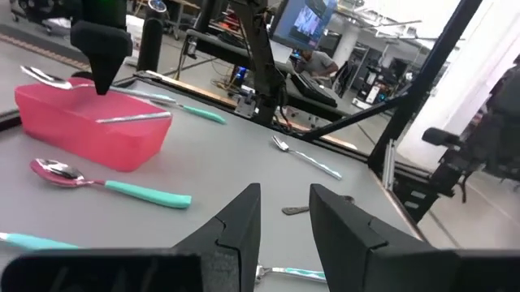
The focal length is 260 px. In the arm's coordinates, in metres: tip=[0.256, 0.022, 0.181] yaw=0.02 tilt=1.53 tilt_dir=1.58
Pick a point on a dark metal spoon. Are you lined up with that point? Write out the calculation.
Dark metal spoon: pixel (289, 211)
Spot straight below the gripper: below the picture
Offset right in the picture ≈ 0.103 m
Offset up in the picture ≈ 0.274 m
Picture right, in the arm's axes = (cos(yaw), sin(yaw)) = (cos(0.02), sin(0.02)) = (1.000, 0.020)
Picture up, in the arm's axes = (-sin(yaw), cos(yaw)) = (-0.020, 1.000)
Move = offset right × picture right + offset up × picture up = 0.103 × (1.000, 0.020) + 0.274 × (-0.020, 1.000) = (0.098, 0.276) m
Goal = tip + move = (0.256, 0.022) + (0.098, 0.276) = (0.354, 0.298) m
Length of the move = √(0.098² + 0.276²) = 0.293 m
Lined up (within 0.02 m)? 0.293 ≥ 0.02, so no
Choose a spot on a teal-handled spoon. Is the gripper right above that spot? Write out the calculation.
Teal-handled spoon: pixel (53, 170)
Spot straight below the gripper: below the picture
Offset right in the picture ≈ -0.218 m
Offset up in the picture ≈ 0.183 m
Picture right, in the arm's axes = (cos(yaw), sin(yaw)) = (cos(0.02), sin(0.02)) = (1.000, 0.020)
Picture up, in the arm's axes = (-sin(yaw), cos(yaw)) = (-0.020, 1.000)
Move = offset right × picture right + offset up × picture up = -0.218 × (1.000, 0.020) + 0.183 × (-0.020, 1.000) = (-0.222, 0.179) m
Goal = tip + move = (0.256, 0.022) + (-0.222, 0.179) = (0.034, 0.201) m
Length of the move = √((-0.222)² + 0.179²) = 0.285 m
Lined up (within 0.02 m)? 0.285 ≥ 0.02, so no
